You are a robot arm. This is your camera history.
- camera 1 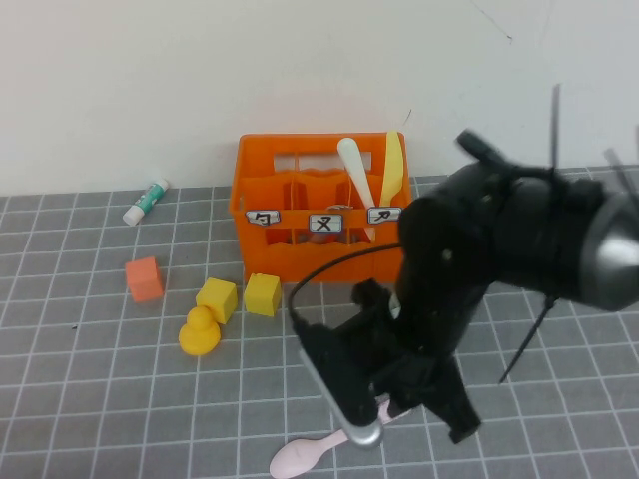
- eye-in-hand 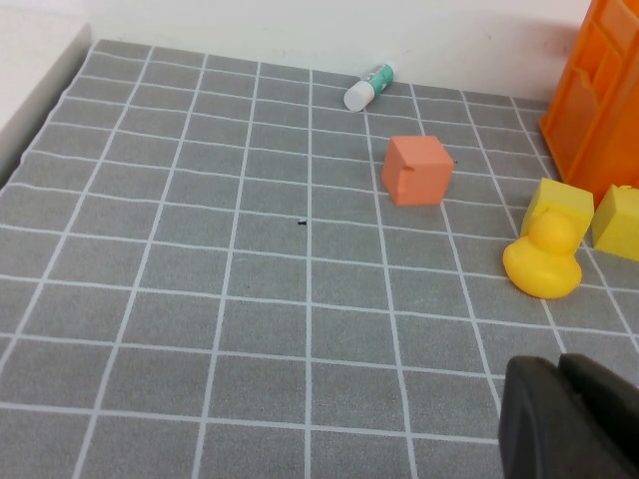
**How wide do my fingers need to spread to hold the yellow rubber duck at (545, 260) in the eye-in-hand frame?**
Around 0.049 meters

